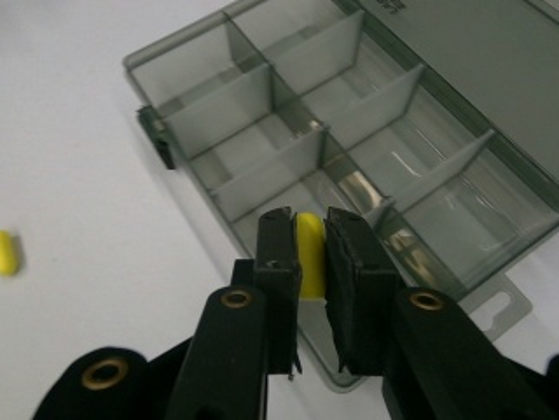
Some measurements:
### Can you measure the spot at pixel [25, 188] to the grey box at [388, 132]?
around 222 mm

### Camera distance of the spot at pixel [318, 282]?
around 95 mm

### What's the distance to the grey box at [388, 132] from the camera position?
around 227 mm

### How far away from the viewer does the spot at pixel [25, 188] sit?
around 226 mm

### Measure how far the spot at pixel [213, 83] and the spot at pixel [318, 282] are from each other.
around 189 mm

